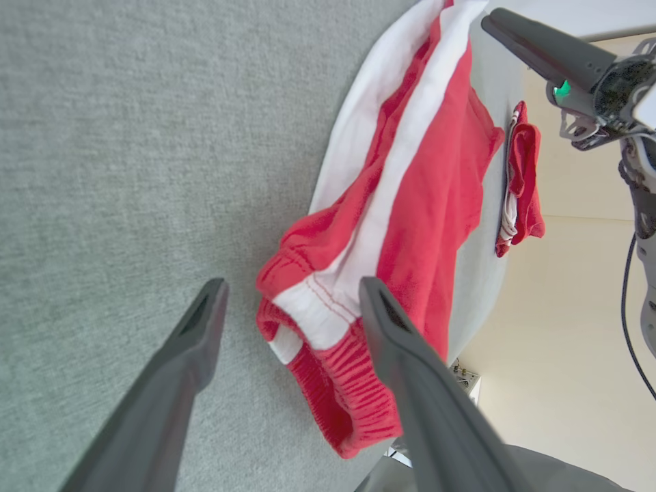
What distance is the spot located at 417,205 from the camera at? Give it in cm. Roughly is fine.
Approx. 16cm.
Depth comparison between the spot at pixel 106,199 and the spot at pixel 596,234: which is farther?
The spot at pixel 596,234.
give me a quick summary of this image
A wrist camera view of dark gripper fingers around a crumpled red and white garment on a grey surface, with another robot arm and a folded red cloth item in the background.
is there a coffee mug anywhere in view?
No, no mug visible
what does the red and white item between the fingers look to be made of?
Soft knit fabric
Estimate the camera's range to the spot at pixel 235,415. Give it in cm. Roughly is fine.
Approx. 15cm.
